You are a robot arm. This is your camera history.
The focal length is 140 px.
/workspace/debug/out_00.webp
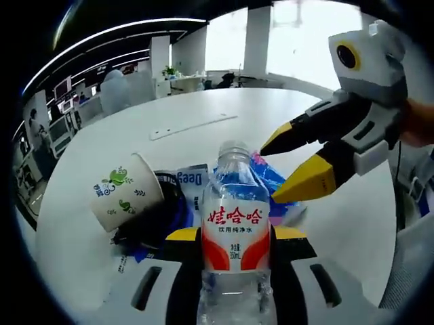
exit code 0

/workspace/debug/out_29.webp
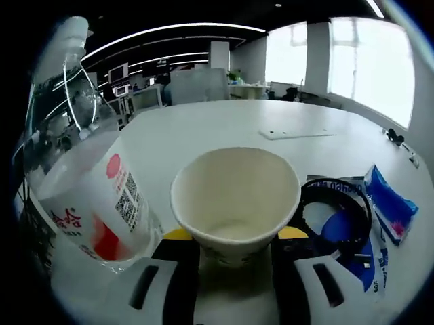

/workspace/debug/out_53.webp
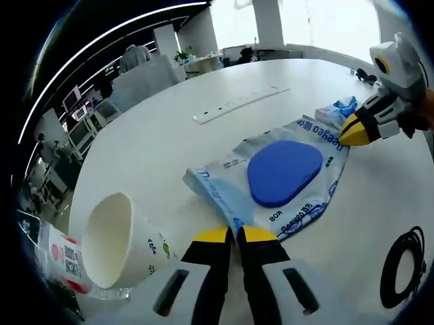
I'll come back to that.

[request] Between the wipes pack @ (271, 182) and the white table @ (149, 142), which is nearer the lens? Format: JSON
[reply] {"estimate": "wipes pack"}
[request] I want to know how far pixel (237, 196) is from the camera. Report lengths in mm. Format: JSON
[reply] {"estimate_mm": 148}
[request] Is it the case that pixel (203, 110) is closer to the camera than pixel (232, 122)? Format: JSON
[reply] {"estimate": false}
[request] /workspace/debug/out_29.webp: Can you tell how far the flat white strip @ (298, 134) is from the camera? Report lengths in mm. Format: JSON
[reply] {"estimate_mm": 353}
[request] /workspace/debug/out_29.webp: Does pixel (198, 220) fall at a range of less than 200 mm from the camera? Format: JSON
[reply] {"estimate": true}
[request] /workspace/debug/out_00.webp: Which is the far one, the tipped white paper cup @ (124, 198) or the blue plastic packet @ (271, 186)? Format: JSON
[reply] {"estimate": "blue plastic packet"}
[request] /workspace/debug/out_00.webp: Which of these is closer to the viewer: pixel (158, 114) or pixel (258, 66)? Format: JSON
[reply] {"estimate": "pixel (158, 114)"}
